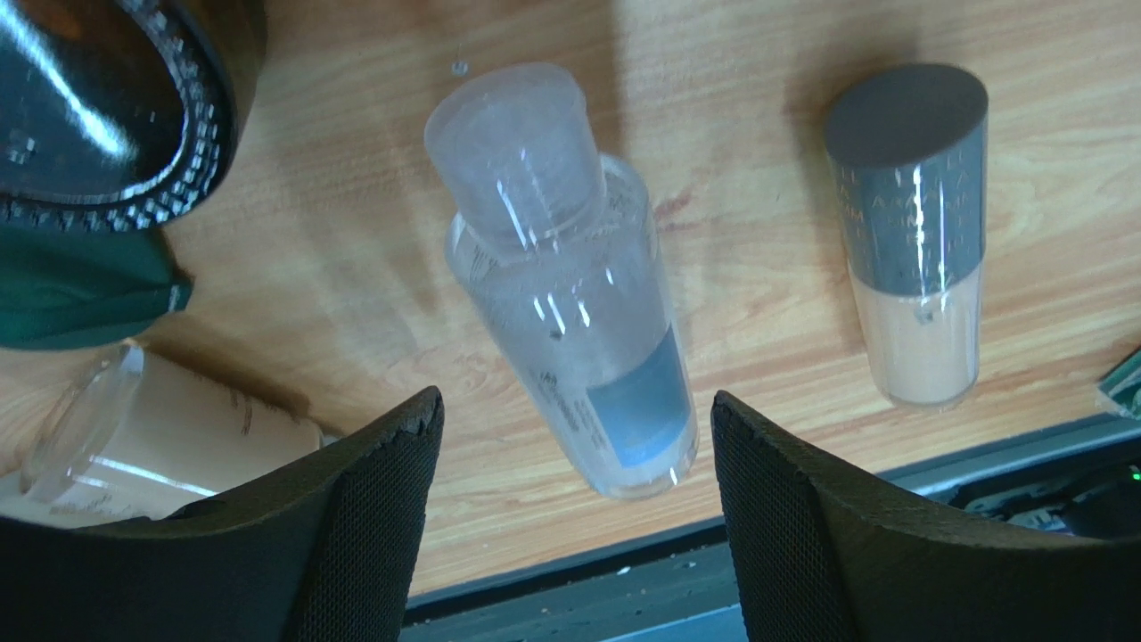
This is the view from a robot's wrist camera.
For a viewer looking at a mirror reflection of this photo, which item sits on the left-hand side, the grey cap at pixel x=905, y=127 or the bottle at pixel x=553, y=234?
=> The grey cap
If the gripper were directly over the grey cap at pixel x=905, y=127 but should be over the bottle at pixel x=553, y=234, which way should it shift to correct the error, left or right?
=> Left
